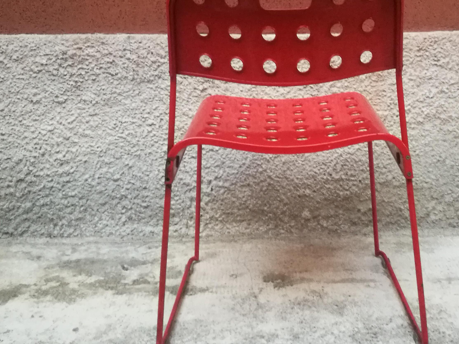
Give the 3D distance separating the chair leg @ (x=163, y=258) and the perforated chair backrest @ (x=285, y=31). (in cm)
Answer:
55.3 cm.
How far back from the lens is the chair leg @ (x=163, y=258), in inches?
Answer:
49.3 in.
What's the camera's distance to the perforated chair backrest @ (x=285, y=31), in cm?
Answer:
114.9 cm.
